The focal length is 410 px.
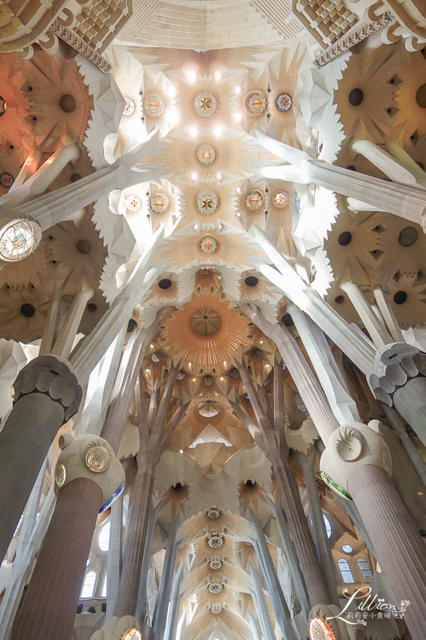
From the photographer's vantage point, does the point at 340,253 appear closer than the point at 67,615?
No

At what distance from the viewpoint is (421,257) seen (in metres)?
10.0

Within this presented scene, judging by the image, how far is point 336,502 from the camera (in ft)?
58.2

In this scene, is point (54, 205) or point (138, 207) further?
point (138, 207)

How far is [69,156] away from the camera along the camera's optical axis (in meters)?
7.69

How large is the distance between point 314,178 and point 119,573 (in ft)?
35.5

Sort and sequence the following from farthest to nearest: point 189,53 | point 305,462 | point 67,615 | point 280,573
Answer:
point 280,573 → point 305,462 → point 189,53 → point 67,615

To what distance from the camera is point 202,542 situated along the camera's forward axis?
64.9 ft

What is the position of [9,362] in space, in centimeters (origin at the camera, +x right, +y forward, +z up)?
(-576, 1170, -119)

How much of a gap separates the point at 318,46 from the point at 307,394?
772cm

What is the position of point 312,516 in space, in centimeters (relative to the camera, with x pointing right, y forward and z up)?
(298, 1239, -590)

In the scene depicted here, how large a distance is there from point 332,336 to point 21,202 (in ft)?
21.2

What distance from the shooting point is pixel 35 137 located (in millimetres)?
7719

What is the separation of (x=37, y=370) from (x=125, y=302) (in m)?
3.65

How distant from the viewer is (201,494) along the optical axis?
1752cm

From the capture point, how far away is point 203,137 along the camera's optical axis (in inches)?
497

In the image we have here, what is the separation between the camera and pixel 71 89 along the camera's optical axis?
24.7ft

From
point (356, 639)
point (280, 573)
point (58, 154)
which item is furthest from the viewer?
point (280, 573)

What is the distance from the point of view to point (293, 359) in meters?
11.8

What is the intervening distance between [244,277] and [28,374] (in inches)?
342

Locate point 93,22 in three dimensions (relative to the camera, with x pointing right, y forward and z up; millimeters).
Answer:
(-2008, 6906, 4987)

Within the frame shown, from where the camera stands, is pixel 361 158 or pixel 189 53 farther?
pixel 189 53

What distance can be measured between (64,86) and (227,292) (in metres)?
8.43
